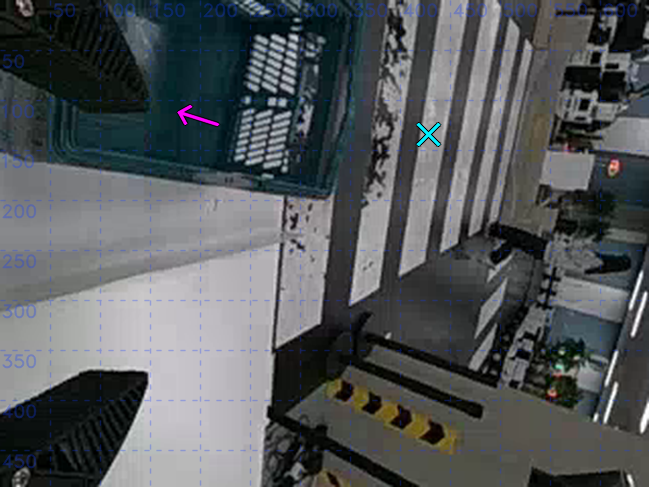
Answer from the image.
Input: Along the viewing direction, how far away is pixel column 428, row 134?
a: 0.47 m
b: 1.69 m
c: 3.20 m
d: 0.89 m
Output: c
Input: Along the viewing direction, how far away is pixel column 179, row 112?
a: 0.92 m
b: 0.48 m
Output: b
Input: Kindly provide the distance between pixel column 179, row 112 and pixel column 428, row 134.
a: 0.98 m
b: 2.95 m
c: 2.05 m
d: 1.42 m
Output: b
